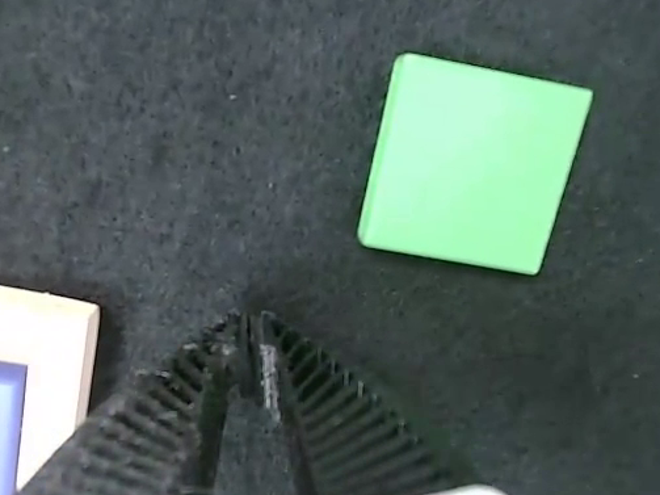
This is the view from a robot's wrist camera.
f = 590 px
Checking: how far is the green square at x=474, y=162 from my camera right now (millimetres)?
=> 113
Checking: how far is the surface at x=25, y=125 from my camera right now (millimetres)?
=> 113
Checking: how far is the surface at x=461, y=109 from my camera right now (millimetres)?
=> 110
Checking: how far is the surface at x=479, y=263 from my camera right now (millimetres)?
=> 118
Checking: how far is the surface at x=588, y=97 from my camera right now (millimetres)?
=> 112
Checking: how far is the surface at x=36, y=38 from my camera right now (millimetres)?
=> 109
